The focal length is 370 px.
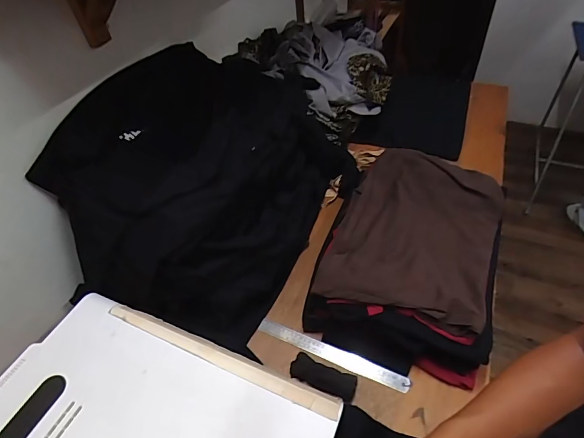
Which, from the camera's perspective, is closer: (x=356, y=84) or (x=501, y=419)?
(x=501, y=419)

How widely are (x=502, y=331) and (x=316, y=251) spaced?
3.660 feet

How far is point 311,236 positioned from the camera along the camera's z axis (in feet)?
3.176

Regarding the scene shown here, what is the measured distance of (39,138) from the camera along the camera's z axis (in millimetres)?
718

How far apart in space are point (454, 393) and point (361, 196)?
46.1 cm

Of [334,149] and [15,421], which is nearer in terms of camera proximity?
[15,421]

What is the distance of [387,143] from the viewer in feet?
4.509

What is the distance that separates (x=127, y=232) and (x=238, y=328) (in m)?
0.324

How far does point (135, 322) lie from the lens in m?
0.639

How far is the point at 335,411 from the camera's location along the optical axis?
52.8 cm

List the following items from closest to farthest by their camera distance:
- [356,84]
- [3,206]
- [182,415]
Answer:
[182,415] < [3,206] < [356,84]

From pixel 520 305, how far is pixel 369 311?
1.313m

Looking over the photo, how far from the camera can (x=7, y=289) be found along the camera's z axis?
77.1 centimetres

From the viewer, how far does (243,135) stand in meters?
0.787

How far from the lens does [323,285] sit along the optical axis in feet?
2.374

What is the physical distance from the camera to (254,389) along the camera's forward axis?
554 millimetres

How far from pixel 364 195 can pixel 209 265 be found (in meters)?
0.421

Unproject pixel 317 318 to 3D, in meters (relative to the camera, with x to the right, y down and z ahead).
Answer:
(0.053, 0.207, 0.767)

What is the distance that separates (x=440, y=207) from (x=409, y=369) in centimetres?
39.8

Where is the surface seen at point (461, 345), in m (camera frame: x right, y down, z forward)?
(0.300, 0.224, 0.651)

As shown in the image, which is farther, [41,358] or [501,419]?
[41,358]

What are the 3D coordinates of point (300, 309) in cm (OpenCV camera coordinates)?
(1.9, 20.1, 81.9)

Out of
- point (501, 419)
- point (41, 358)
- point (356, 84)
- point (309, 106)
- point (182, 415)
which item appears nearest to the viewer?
point (501, 419)
